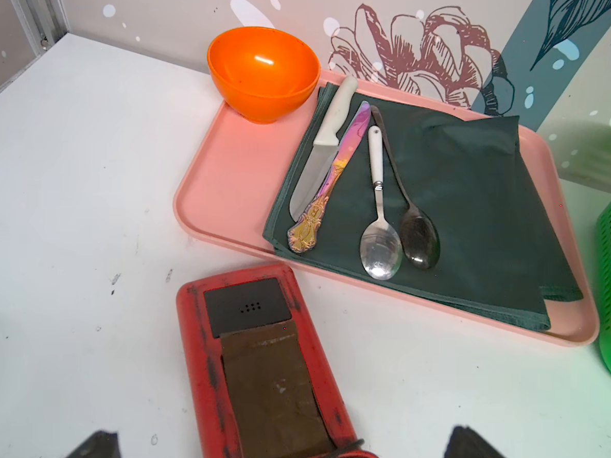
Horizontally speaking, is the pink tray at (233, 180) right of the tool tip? no
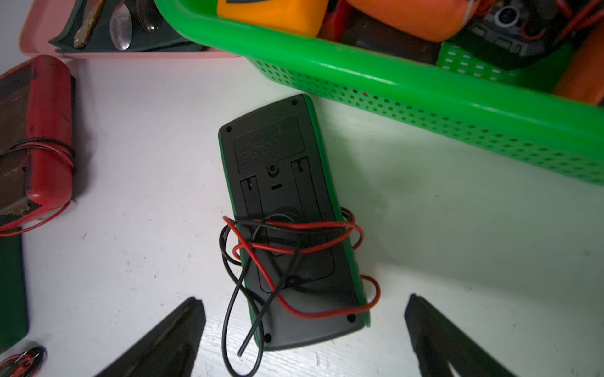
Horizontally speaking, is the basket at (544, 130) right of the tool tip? yes
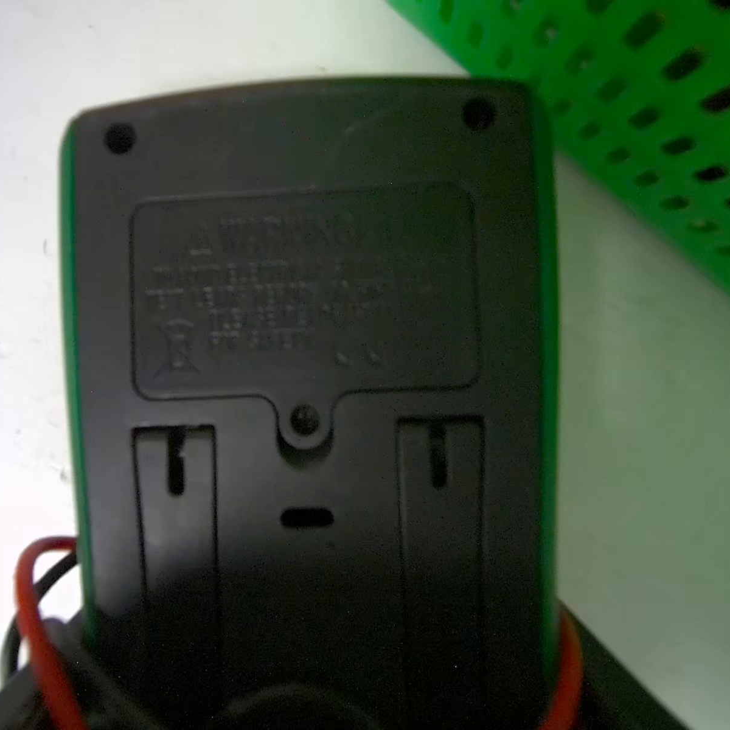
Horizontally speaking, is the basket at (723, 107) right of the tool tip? yes
